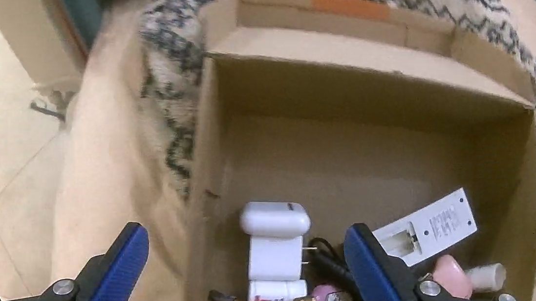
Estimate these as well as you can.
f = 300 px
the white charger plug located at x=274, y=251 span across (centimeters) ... 4
